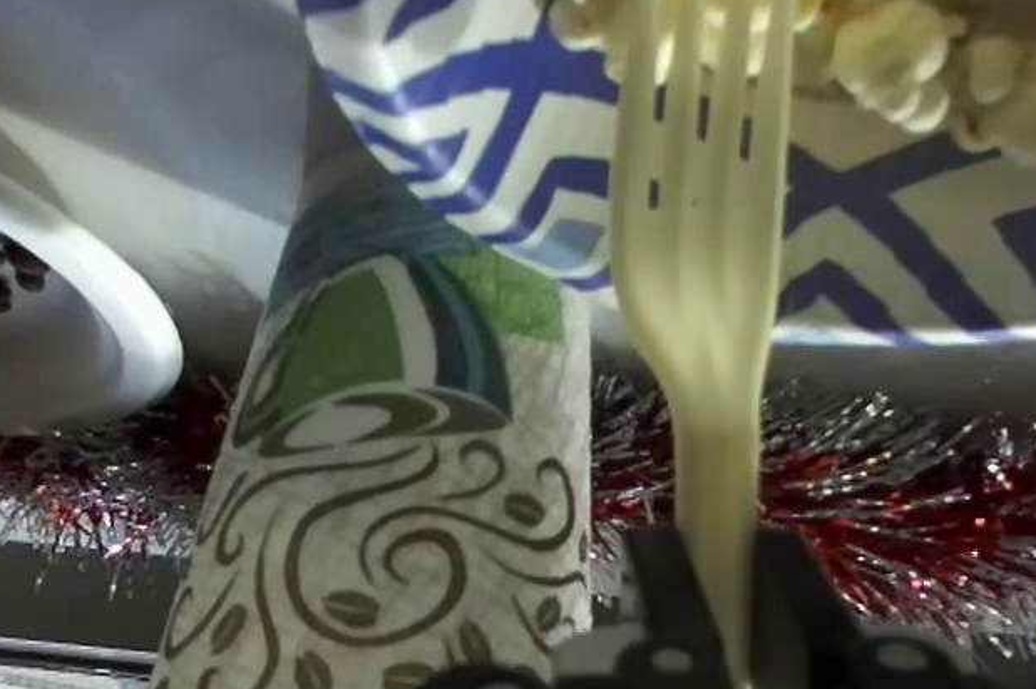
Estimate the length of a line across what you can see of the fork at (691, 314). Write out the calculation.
Physical size ≈ 2.0 cm
Opposite edges: (621, 310), (773, 320)
Apparent size = sqrt((773 - 621)^2 + (320 - 310)^2) = 152 px
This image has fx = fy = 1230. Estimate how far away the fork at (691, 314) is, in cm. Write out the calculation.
Distance from the camera = focal length * physical size / apparent size = 1230 * 2.0 / 152 = 16.2 cm
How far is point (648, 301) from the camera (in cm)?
16.1
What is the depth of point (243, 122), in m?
0.23
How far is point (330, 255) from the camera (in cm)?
22.3
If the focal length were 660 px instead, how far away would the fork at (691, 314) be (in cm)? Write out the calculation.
Distance from the camera = focal length * physical size / apparent size = 660 * 2.0 / 152 = 8.7 cm
